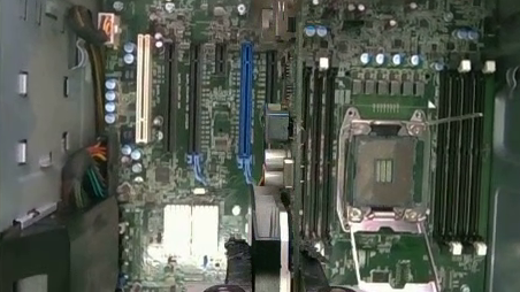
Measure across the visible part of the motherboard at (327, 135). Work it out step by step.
Physical span ≈ 31.6 cm
Edges: (107, 129), (490, 141)
Apparent span = sqrt((490 - 107)^2 + (141 - 129)^2) = 383 px
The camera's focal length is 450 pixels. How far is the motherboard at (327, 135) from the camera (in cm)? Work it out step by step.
Distance = focal length * physical span / apparent span = 450 * 31.6 / 383 = 37.1 cm
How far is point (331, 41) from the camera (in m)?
0.37
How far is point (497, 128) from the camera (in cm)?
37.0
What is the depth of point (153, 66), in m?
0.37
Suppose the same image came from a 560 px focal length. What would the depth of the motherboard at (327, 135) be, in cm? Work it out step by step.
Distance = focal length * physical span / apparent span = 560 * 31.6 / 383 = 46.2 cm
